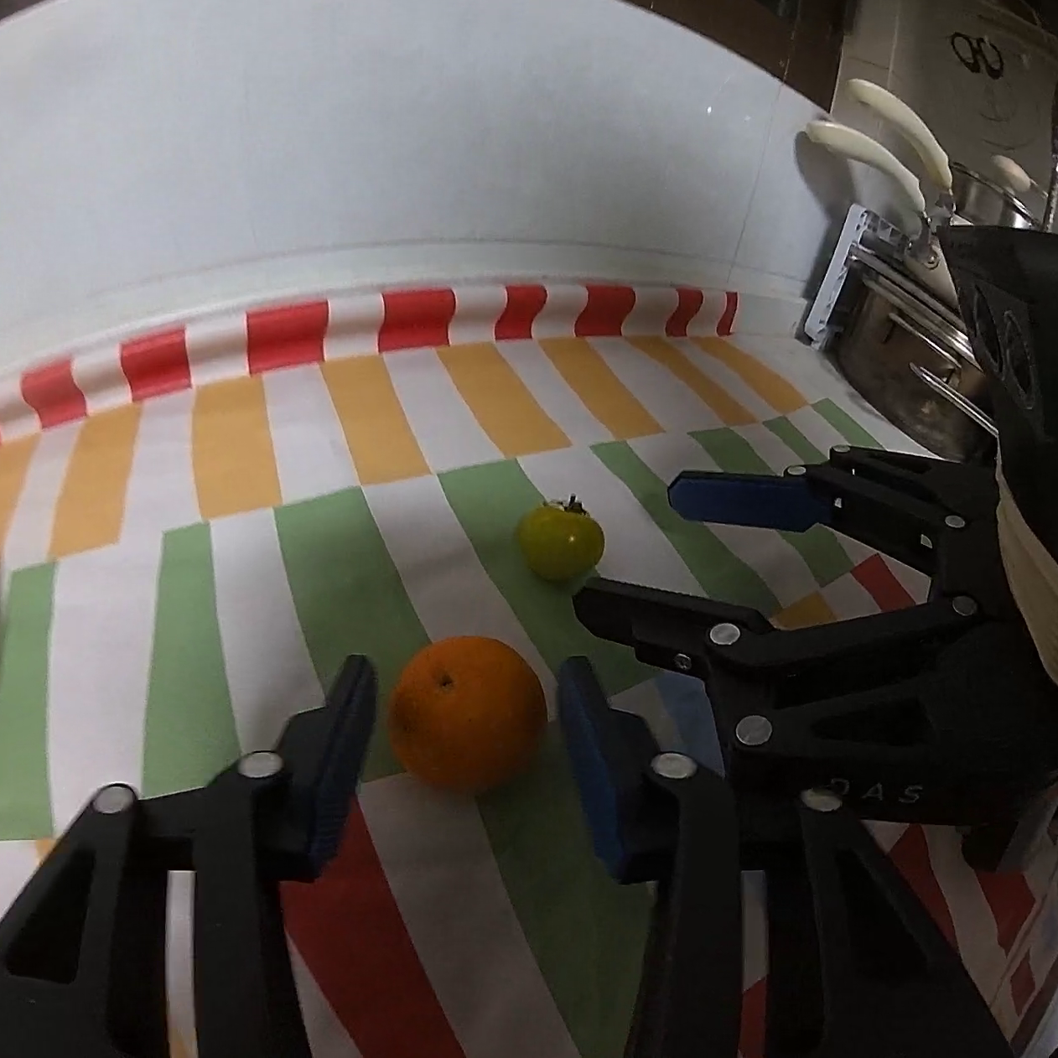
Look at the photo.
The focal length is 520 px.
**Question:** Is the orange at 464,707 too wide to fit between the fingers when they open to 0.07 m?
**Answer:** No.

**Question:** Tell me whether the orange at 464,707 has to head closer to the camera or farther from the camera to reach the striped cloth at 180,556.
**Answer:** farther

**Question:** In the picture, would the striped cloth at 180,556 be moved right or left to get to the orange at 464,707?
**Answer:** right

